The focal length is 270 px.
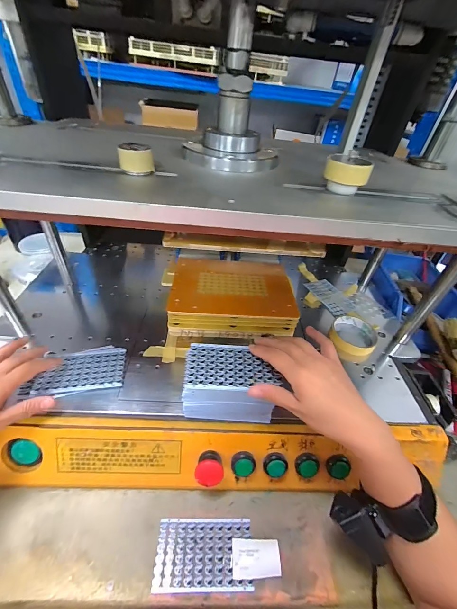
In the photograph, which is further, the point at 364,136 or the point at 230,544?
the point at 364,136

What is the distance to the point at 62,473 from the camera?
13.55 inches

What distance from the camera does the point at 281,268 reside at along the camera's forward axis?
0.510 meters

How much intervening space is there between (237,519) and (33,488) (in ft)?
0.883

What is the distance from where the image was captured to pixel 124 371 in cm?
39.8

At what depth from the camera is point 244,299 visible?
1.414 feet

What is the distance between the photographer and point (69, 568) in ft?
0.995

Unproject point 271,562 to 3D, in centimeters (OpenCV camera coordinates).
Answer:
(5.0, 30.4, 31.5)

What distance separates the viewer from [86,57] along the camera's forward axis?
1.225 metres

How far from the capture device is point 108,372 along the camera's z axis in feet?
1.288

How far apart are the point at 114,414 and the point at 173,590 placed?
8.03 inches

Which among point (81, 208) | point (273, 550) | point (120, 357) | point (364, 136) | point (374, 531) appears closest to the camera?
point (81, 208)

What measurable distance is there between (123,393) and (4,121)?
17.73 inches

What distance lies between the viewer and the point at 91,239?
644 mm

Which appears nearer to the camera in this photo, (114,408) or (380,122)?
(114,408)

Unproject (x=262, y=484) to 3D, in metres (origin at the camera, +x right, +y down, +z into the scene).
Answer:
(0.047, 0.246, 0.366)

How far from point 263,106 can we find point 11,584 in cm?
186.2

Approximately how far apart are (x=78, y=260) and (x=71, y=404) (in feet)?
1.286

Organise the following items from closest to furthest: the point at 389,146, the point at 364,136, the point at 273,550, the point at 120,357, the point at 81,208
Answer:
the point at 81,208 < the point at 273,550 < the point at 120,357 < the point at 389,146 < the point at 364,136

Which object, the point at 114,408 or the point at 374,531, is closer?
the point at 374,531

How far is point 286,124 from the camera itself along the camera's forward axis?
1.507m

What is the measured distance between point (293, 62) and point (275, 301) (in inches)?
64.56

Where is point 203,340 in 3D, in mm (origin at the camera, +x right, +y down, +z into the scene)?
(-44, 63, 464)
